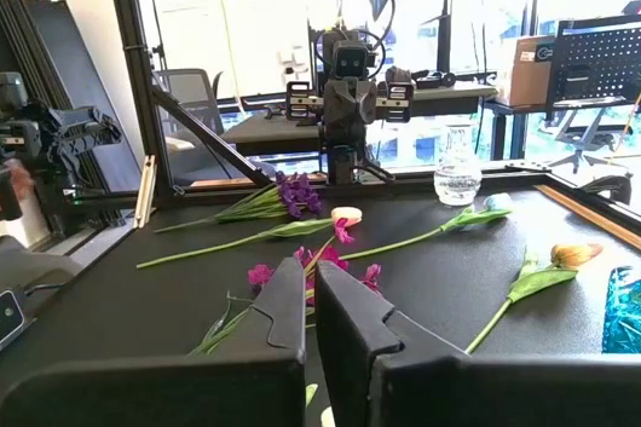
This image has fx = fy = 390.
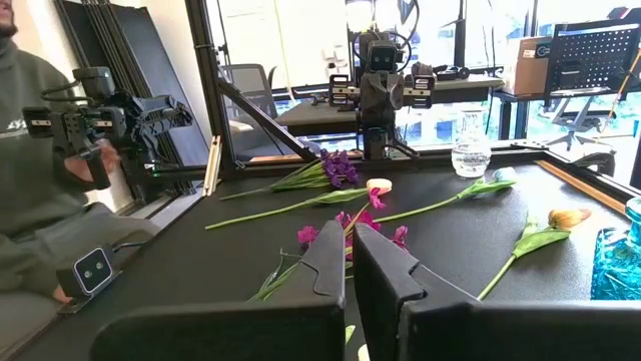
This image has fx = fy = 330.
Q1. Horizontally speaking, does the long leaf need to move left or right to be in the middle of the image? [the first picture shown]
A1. Left.

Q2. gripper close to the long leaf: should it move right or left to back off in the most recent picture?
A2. Left.

